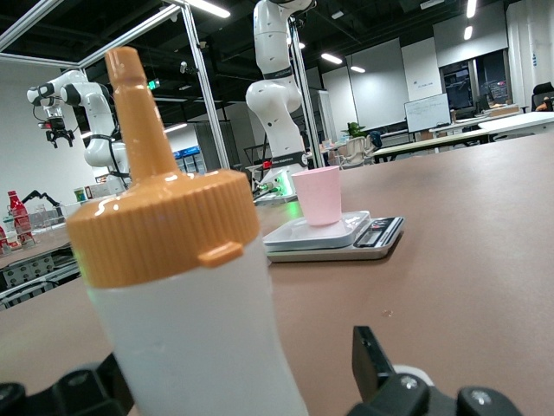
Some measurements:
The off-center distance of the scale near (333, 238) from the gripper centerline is 8.7 cm right.
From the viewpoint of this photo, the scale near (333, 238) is 45.2 cm away.
